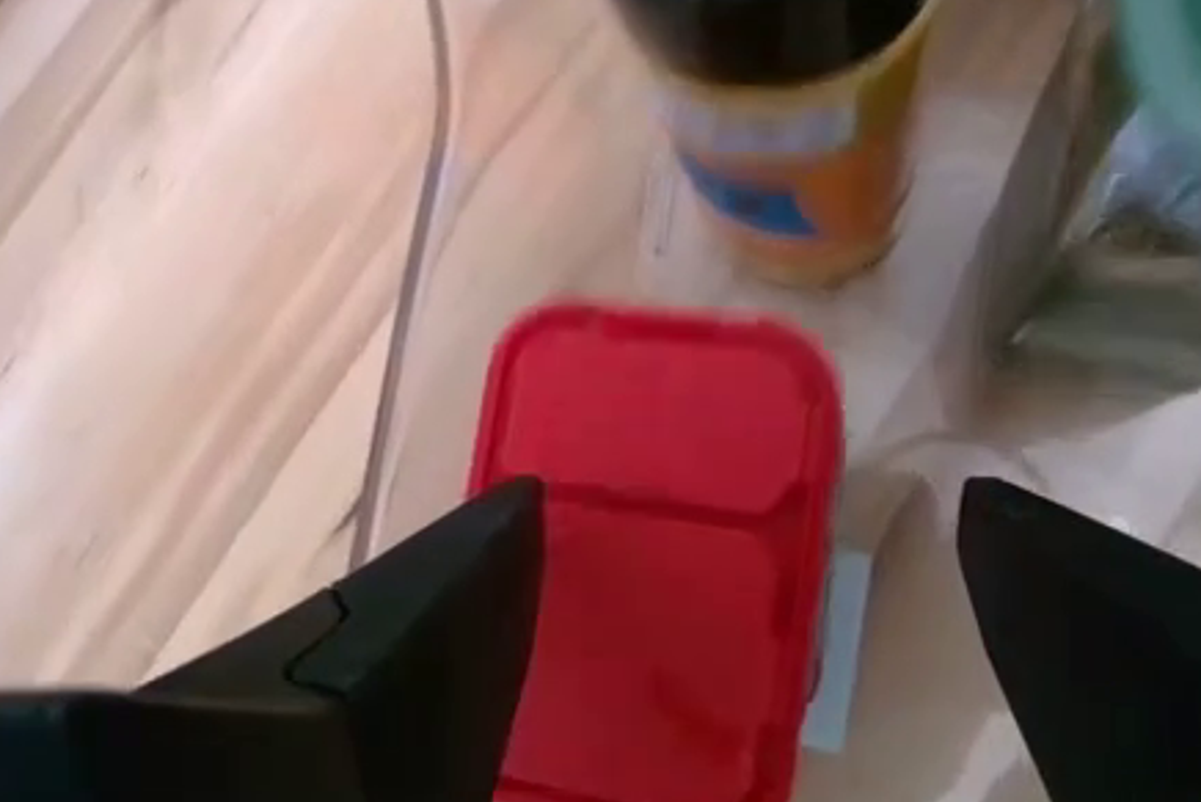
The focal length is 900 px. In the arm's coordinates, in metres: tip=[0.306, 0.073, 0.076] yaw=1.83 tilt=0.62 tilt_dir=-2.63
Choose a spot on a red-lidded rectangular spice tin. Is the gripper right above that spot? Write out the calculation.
Red-lidded rectangular spice tin: pixel (648, 552)
Going straight down, the gripper lands at: (759, 524)
Error right in the image ~ -0.013 m
Error up in the image ~ -0.003 m
Image right, in the arm's axes = (cos(yaw), sin(yaw)) = (cos(1.83), sin(1.83)) = (-0.256, 0.967)
Image up, in the arm's axes = (-sin(yaw), cos(yaw)) = (-0.967, -0.256)
Move = error right * image right + error up * image up = -0.013 * (-0.256, 0.967) + (-0.003) * (-0.967, -0.256) = (0.006, -0.012) m
New position = tip + move = (0.306, 0.073) + (0.006, -0.012) = (0.312, 0.061) m
Length of the move = sqrt(0.006**2 + (-0.012)**2) = 0.013 m
Lined up (within 0.02 m)? 0.013 < 0.02, so yes
